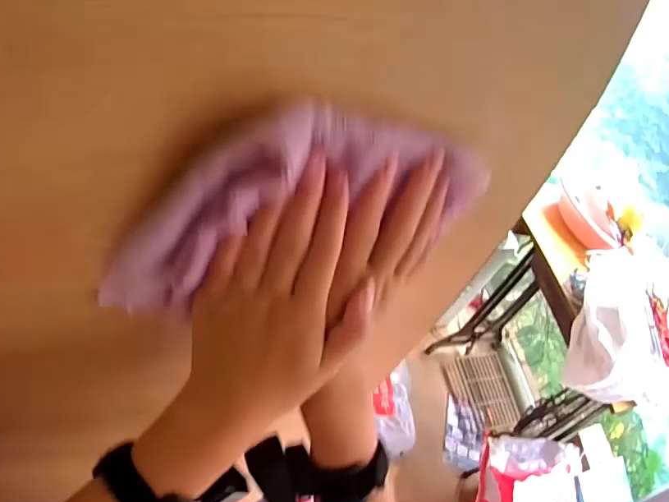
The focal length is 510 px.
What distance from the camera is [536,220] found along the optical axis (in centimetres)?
157.1

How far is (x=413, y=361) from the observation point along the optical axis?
2.041 meters

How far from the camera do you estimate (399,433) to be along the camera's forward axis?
1.525 metres

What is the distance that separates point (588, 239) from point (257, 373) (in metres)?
1.597

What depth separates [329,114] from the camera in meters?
0.209

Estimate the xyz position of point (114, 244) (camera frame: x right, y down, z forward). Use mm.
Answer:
(-106, -5, 229)

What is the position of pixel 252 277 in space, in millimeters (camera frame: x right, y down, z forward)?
(-42, 13, 255)

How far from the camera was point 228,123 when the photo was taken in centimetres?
19.3

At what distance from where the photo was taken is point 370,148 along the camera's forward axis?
0.227m

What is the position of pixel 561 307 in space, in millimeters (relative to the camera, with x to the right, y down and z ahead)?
(709, 140, 1432)

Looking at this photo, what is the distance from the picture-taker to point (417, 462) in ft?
5.642

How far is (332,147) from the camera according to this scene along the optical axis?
0.218 m

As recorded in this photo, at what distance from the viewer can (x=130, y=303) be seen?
0.881 feet
